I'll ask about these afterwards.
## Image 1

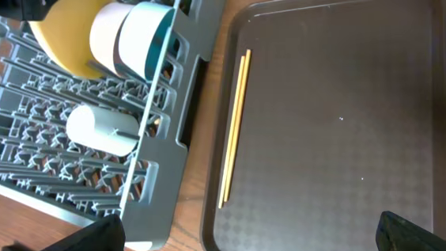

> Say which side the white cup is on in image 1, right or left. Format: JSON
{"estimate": "left"}
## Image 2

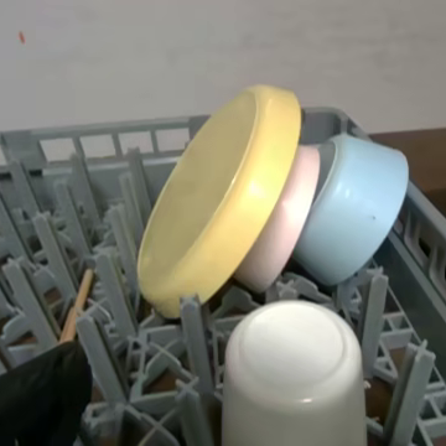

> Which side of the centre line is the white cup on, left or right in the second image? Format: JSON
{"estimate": "right"}
